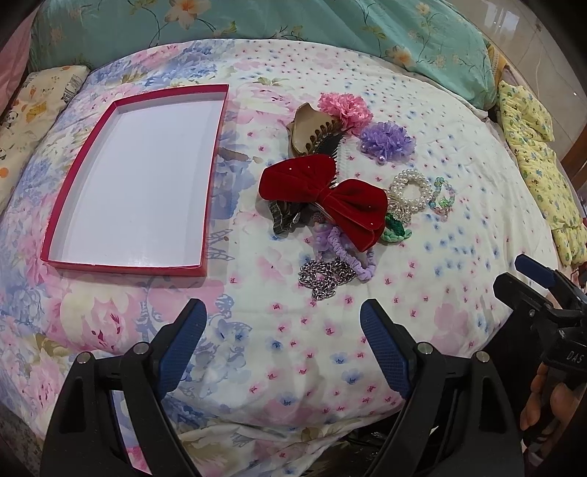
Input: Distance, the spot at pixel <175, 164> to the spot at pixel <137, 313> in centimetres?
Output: 17.4 centimeters
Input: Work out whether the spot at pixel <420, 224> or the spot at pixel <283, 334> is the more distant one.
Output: The spot at pixel <420, 224>
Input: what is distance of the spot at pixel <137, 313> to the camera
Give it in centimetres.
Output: 17.1 centimeters
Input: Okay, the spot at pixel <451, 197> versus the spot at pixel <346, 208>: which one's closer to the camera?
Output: The spot at pixel <346, 208>
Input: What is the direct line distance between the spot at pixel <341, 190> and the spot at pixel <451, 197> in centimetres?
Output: 18.4 centimeters
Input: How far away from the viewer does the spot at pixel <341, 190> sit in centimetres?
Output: 21.8 centimeters
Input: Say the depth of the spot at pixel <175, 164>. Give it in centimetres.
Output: 24.1 centimeters
